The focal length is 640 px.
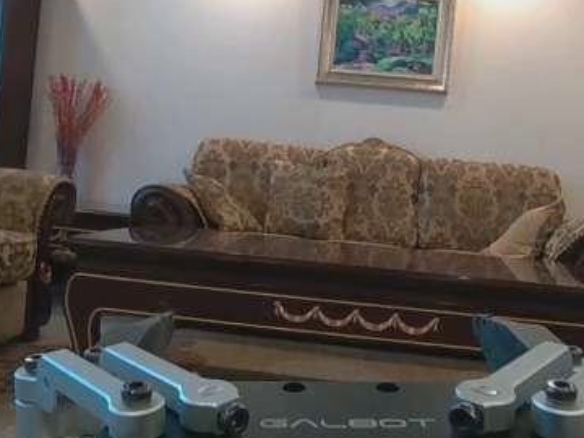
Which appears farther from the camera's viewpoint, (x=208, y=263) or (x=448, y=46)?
(x=448, y=46)

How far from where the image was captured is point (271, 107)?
3.910 m

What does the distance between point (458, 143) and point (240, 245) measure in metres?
2.213

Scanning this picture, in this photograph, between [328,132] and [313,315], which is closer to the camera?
[313,315]

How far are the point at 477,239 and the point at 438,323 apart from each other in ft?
5.843

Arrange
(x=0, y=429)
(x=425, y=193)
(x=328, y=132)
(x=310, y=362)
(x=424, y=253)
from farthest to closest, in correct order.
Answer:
(x=328, y=132) → (x=425, y=193) → (x=310, y=362) → (x=424, y=253) → (x=0, y=429)

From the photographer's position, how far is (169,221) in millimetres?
3038

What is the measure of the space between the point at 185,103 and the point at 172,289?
233.3cm

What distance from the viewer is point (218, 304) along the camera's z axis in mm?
1831

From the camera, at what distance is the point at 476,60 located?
12.426ft

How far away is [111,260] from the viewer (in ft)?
6.072

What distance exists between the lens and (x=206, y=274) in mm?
1828

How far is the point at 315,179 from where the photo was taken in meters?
3.465

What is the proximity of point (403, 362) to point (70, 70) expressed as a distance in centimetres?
274.6

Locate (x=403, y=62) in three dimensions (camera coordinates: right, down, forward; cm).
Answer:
(67.3, -95.9, 382.2)

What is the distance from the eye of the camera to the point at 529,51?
375.6 cm

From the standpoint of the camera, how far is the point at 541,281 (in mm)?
1772

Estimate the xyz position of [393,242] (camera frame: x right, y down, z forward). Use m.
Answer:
(0.541, 0.121, 3.431)

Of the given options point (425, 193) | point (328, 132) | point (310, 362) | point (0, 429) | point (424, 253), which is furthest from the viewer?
point (328, 132)

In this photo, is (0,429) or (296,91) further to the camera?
(296,91)

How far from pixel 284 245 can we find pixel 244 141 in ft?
5.282

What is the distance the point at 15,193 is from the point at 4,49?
5.195 feet

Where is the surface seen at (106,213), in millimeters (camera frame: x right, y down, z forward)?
(-925, -33, 3162)
